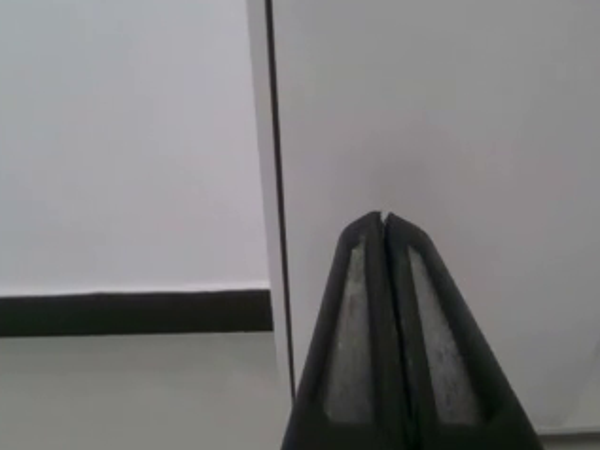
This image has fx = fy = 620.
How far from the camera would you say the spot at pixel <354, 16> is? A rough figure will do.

27 cm.

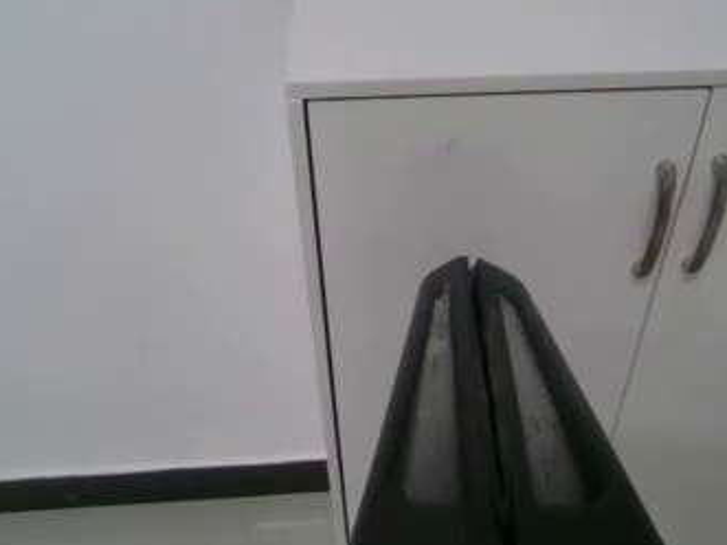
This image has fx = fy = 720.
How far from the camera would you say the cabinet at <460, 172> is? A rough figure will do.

39 cm.

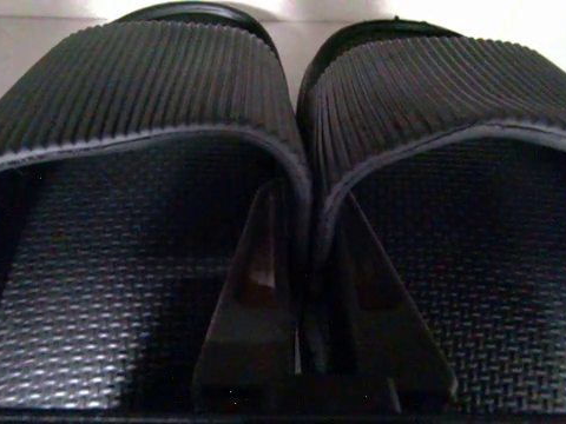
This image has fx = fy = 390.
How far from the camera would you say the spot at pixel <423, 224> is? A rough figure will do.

22 cm.

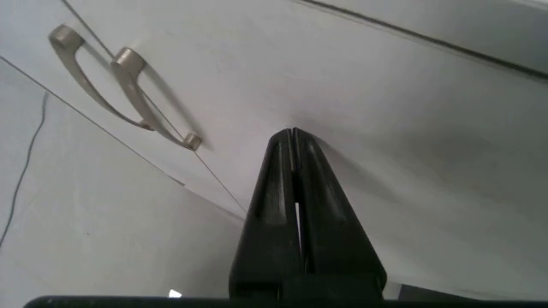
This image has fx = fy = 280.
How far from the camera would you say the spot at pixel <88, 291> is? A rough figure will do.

82 cm.

